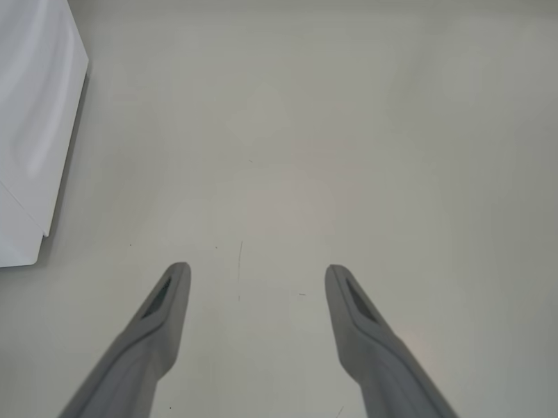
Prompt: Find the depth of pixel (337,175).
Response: About 45.9 centimetres.

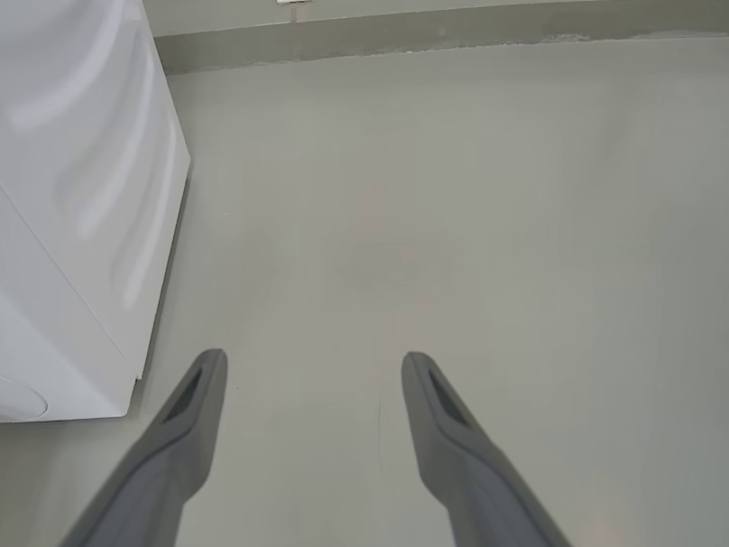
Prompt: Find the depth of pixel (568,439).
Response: About 36.7 centimetres.

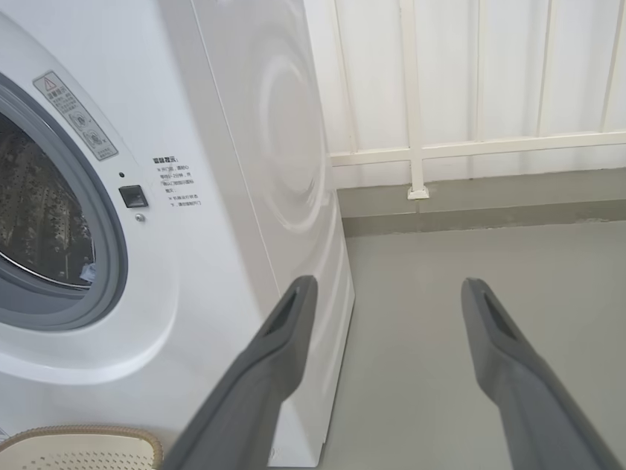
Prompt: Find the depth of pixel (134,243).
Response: About 39.8 centimetres.

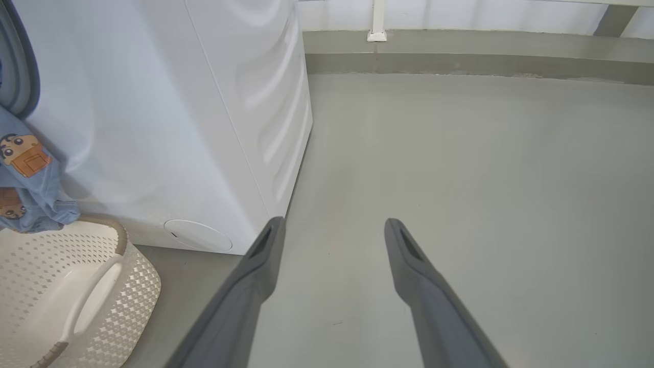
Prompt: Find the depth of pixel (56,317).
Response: About 39.5 centimetres.

